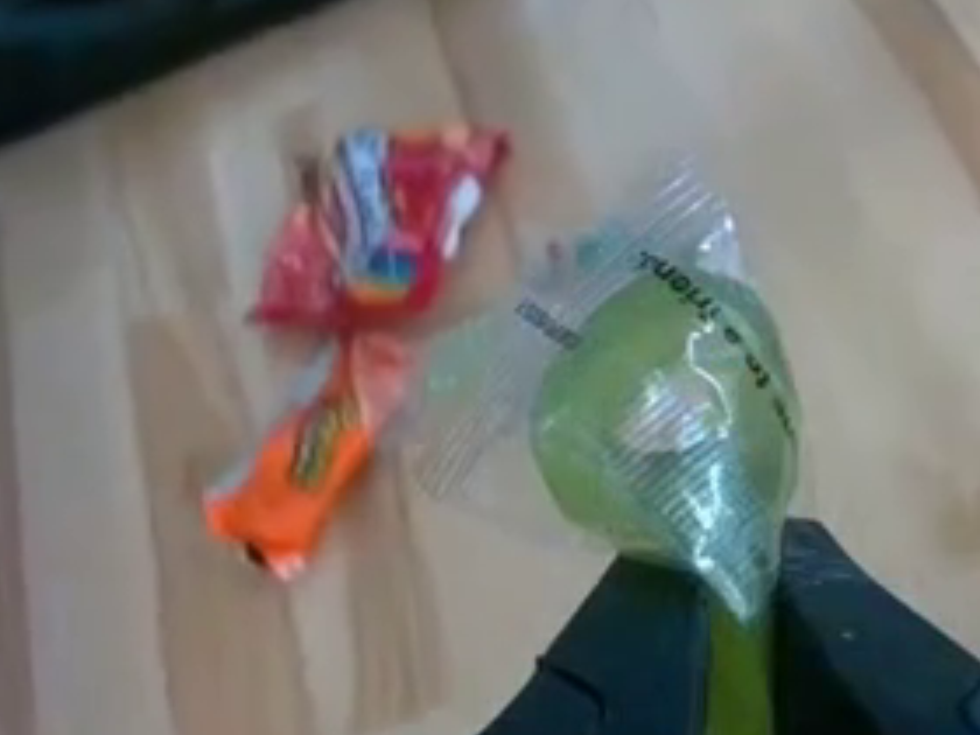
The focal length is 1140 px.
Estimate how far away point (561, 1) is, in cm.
42.5
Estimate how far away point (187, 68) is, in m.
0.454
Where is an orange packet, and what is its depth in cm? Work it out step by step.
Location: (271, 505)
Opposite edges: (242, 551), (370, 337)
Size in pixels = √((370 − 242)² + (551 − 337)²) = 249 px
Real size ≈ 7.6 cm
Depth = focal length × real size / size in pixels = 1140 × 7.6 / 249 = 34.8 cm
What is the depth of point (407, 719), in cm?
32.0
